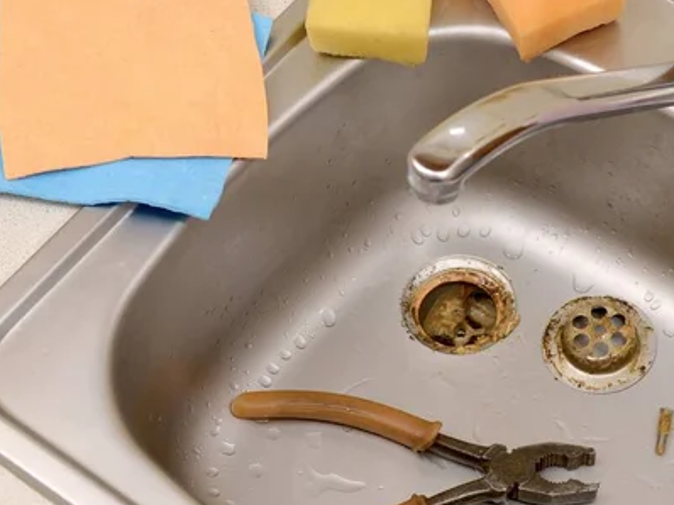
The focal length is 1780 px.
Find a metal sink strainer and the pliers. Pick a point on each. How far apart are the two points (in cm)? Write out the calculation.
Metal sink strainer: pixel (598, 344), depth ≈ 105.7 cm
Pliers: pixel (419, 439), depth ≈ 100.2 cm
Gap across the image ≈ 11.6 cm
Depth gap = 105.7 - 100.2 = 5.5 cm
Total distance = sqrt(gap across the image^2 + depth gap^2) = sqrt(11.6^2 + 5.5^2) = 12.8 cm
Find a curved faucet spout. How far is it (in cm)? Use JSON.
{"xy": [541, 116], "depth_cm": 87.1}
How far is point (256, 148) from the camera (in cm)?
96.9
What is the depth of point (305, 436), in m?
1.020
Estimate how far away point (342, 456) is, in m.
1.015
